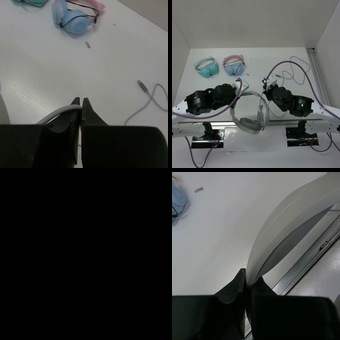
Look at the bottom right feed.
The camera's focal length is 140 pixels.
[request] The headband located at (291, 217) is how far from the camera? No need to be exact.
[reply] 8 centimeters
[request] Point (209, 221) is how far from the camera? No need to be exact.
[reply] 44 centimeters
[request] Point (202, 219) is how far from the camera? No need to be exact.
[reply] 44 centimeters
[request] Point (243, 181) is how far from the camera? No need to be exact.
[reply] 42 centimeters
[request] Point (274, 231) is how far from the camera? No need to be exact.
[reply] 9 centimeters
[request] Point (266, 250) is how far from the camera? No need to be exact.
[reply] 9 centimeters
